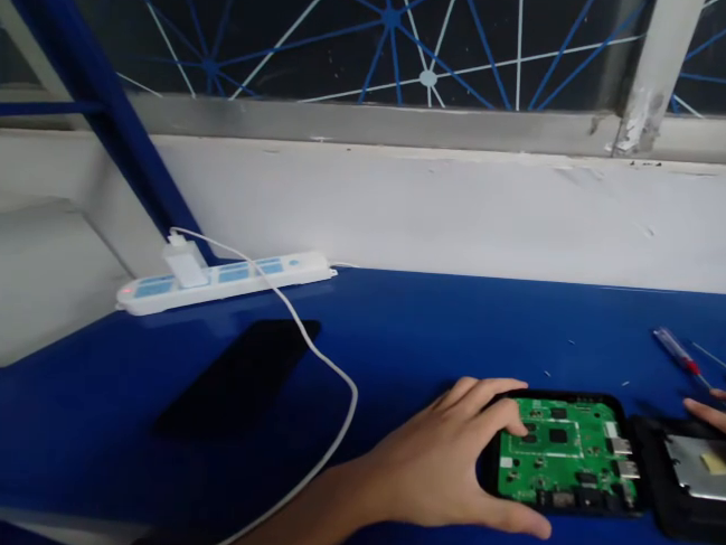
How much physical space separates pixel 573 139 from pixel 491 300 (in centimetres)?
34.3

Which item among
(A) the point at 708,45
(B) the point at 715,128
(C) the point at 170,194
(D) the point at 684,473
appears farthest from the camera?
(C) the point at 170,194

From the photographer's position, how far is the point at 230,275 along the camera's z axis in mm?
591

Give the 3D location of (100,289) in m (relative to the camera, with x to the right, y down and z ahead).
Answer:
(-0.441, 0.035, 0.847)

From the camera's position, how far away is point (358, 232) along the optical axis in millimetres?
567

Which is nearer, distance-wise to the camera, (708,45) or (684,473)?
(684,473)

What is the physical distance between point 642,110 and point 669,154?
11.4 cm

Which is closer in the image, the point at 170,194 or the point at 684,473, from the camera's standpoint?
the point at 684,473

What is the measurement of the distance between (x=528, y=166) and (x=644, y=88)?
0.193 metres

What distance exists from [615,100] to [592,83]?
4.4 cm

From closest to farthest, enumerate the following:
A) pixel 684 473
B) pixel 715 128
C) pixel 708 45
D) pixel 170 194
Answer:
pixel 684 473 < pixel 708 45 < pixel 715 128 < pixel 170 194

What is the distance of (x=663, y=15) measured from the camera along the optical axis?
0.903ft

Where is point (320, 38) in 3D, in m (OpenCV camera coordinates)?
(-0.051, -0.390, 0.467)

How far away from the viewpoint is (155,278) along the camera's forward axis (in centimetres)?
60.5

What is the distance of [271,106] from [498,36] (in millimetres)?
343

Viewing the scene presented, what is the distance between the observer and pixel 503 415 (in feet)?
0.848

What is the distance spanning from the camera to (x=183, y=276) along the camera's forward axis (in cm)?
55.8

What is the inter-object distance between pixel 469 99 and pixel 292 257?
40.0 centimetres

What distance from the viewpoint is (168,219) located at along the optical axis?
64.5cm

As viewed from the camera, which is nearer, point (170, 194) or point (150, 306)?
point (150, 306)

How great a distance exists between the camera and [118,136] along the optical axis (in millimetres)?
572

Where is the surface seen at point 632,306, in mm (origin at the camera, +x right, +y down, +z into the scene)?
(440, 81, 485)

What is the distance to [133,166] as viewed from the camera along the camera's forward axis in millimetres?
599
